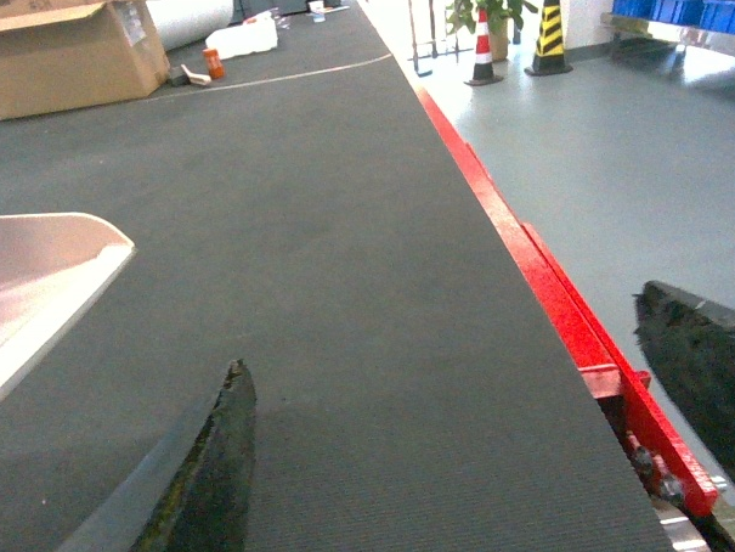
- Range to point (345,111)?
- 102.3 centimeters
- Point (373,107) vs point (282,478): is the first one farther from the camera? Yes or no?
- Yes
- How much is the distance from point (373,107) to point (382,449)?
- 83.2 centimeters
